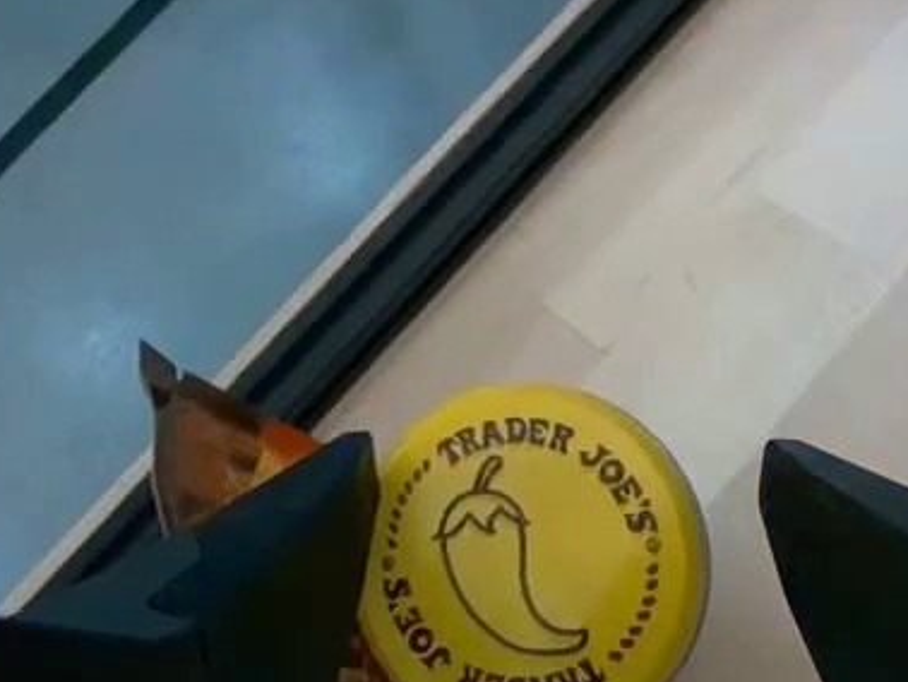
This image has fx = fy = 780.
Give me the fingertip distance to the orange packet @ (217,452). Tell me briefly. 0.057 meters in a straight line.
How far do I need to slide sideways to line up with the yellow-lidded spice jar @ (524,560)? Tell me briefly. Approximately 0.003 meters to the left.
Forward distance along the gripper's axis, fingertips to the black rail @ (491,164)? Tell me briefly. 0.136 meters forward.
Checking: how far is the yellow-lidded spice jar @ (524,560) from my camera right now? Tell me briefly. Looks like 0.100 meters.
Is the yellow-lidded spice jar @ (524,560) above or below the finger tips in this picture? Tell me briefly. In the picture, the yellow-lidded spice jar @ (524,560) is below the finger tips.
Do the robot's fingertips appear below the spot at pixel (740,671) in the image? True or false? False.
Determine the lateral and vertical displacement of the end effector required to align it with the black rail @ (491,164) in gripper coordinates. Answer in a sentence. Go 0.005 meters to the left and 0.025 meters up.
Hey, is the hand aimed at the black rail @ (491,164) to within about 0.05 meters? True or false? True
